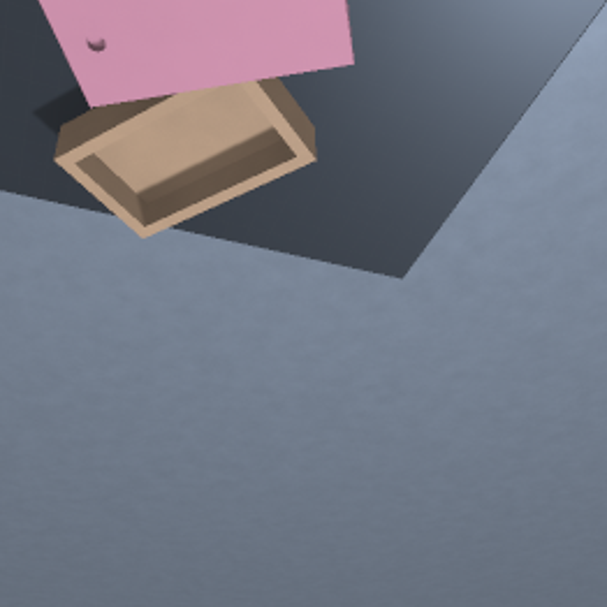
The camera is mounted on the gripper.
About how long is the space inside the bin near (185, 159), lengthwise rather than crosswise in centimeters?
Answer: 9 cm
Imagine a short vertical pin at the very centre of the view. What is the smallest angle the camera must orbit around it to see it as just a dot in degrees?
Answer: 53 degrees
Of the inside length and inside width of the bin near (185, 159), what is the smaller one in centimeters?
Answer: 5 cm
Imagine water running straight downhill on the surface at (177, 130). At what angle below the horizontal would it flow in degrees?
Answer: 0 degrees
